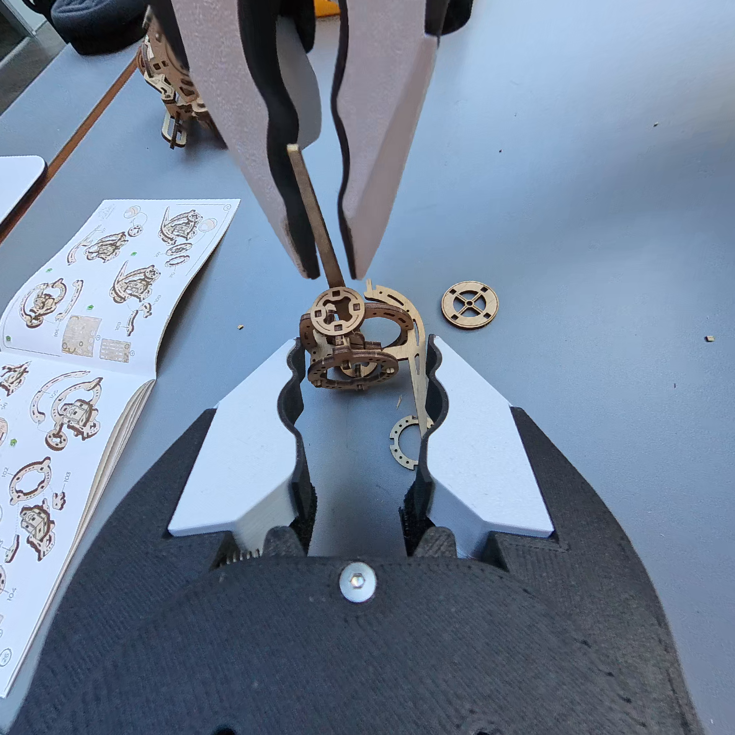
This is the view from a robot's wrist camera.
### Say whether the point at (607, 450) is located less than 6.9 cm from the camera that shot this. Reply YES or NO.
NO

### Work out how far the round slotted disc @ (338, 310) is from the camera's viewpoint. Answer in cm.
12.8 cm

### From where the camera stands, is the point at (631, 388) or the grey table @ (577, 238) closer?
the point at (631, 388)

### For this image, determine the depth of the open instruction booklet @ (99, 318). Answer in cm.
20.5 cm

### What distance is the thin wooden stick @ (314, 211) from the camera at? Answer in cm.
10.2 cm

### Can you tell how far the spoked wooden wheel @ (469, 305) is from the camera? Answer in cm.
17.1 cm

